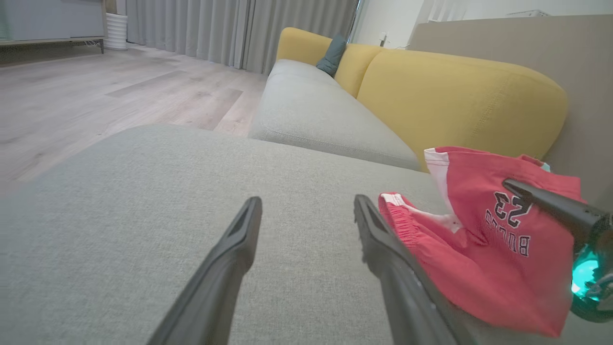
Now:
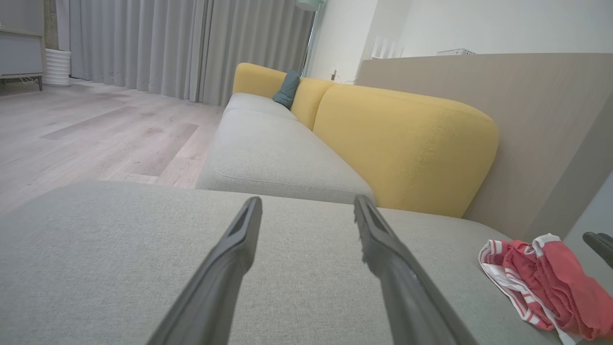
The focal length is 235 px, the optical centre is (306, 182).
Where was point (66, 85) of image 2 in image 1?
[124, 49]
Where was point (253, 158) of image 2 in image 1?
[300, 117]
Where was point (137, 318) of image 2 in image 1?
[215, 222]
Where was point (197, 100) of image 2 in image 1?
[241, 67]
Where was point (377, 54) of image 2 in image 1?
[435, 17]
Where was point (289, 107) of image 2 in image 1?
[333, 75]
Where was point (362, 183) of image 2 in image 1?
[407, 149]
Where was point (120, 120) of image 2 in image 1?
[172, 83]
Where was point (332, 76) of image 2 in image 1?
[382, 42]
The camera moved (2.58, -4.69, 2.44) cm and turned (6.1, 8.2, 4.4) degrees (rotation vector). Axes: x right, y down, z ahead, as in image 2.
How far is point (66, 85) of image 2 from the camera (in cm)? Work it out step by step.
Match in image 1: (124, 49)
Lens distortion: too large to triangulate
Depth ≈ 244.3 cm
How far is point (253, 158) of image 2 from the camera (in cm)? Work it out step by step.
Match in image 1: (300, 117)
Lens distortion: small
Without the rotation = (300, 117) rotated by (-6.1, -8.2, -4.4) degrees = (263, 144)
Disparity in y = 144 − 158 = -14 px
Pixels from centre = 144 − 182 = -38 px
Depth = (focal length × move down − pixels from centre × move ahead) / disparity = (235 × (-4.69) − (-38) × 2.44) / (-14) = (-1102.15 − (-92.72)) / (-14) = -1009.43 / (-14) = 72.1 cm
